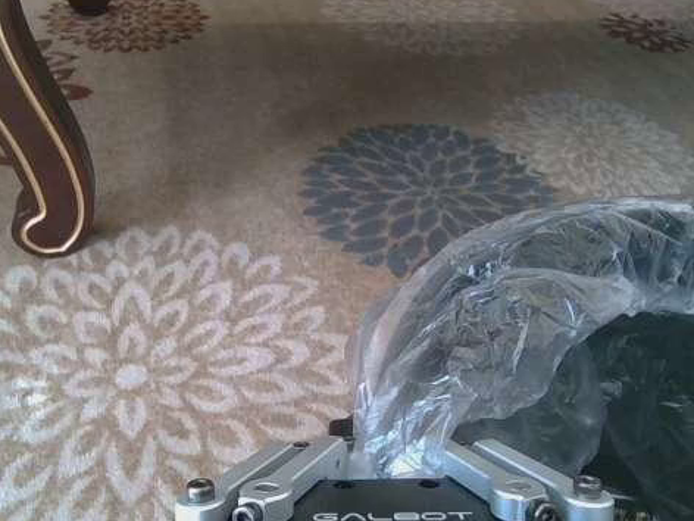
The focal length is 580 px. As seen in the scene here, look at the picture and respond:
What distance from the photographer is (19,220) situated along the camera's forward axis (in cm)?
65.1

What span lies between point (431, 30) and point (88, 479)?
1107 mm

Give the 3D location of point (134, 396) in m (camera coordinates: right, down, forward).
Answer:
(-0.207, 0.133, 0.556)

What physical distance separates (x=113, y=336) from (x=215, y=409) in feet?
0.473

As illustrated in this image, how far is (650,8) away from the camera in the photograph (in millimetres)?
1504

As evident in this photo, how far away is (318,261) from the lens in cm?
71.8

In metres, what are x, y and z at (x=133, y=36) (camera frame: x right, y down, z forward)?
(-0.403, -0.421, 1.113)

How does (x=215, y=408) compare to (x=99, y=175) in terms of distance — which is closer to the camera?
(x=215, y=408)

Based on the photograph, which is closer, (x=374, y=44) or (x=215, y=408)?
(x=215, y=408)

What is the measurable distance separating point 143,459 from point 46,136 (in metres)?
0.334

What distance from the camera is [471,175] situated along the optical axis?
0.883m

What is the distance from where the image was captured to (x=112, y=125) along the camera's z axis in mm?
890

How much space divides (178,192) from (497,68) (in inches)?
27.48

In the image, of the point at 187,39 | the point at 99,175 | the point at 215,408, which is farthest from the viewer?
the point at 187,39

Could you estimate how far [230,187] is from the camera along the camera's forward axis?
807mm

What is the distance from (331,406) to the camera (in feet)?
1.868

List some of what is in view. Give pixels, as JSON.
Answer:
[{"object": "crinkly plastic liner", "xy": [516, 318]}]

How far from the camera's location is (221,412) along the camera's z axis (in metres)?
0.552
